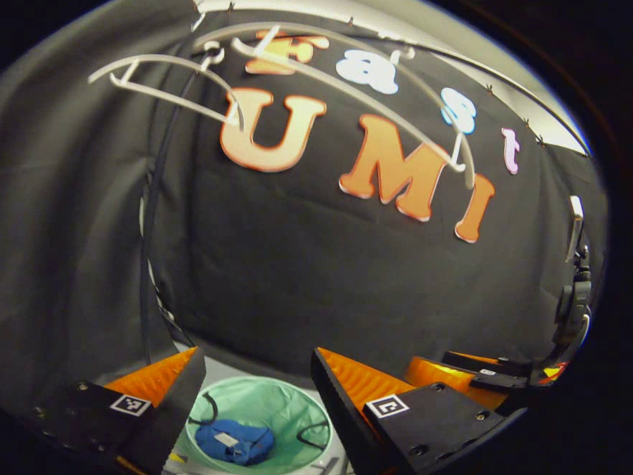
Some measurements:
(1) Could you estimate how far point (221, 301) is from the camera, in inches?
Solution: 23.6 in.
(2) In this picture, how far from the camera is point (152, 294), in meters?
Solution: 0.438 m.
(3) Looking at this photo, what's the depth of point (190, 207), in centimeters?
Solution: 54.7 cm.
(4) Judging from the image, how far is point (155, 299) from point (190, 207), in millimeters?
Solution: 300 mm.
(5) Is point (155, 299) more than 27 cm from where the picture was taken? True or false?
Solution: True.
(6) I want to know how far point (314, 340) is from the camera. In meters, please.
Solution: 0.628 m.
